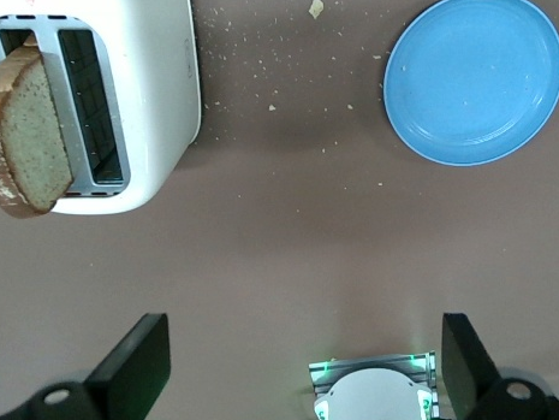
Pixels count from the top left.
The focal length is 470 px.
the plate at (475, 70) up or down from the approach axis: up
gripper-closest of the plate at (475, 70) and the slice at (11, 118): the slice
